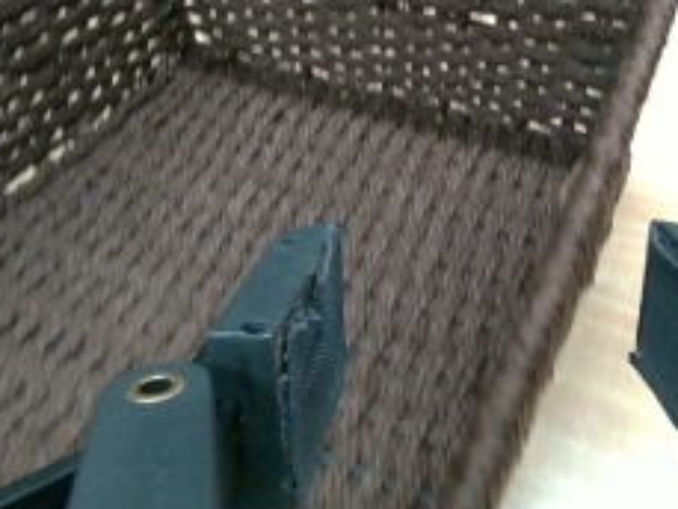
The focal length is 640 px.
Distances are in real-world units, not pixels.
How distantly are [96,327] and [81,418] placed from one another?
38mm

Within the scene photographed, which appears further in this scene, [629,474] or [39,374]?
[39,374]

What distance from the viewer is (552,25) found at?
0.853ft

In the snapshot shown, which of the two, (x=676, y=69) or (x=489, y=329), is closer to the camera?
(x=489, y=329)

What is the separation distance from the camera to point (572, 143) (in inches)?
11.29

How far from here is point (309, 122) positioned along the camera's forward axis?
32.6 centimetres

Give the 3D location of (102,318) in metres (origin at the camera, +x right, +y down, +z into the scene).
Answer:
(-0.089, 0.024, 0.266)

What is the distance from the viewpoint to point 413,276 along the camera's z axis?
260mm

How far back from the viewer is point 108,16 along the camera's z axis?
1.069ft

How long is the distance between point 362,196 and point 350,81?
0.077 meters

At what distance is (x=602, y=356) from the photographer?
0.239 meters

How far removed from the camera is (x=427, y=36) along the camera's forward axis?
0.970 feet

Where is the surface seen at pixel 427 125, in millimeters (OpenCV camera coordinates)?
(45, -64, 314)

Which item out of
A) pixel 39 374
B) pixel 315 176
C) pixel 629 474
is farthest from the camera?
pixel 315 176

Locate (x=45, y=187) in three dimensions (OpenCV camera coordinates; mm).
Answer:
(-132, -31, 316)

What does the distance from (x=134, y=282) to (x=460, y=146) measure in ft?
0.510

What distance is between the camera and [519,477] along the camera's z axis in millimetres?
217

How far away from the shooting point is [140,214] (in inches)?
11.75

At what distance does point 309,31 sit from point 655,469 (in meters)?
0.254

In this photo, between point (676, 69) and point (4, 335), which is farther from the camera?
point (676, 69)

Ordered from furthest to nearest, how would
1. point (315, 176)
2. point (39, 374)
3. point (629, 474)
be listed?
point (315, 176), point (39, 374), point (629, 474)

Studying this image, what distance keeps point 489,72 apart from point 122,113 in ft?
0.614
